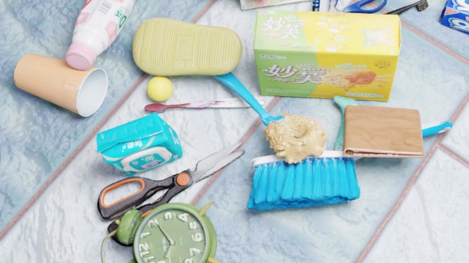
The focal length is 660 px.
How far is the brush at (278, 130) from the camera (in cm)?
98.8
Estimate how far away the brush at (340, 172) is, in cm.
96.4
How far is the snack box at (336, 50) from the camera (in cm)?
99.6
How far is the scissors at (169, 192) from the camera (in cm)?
98.2
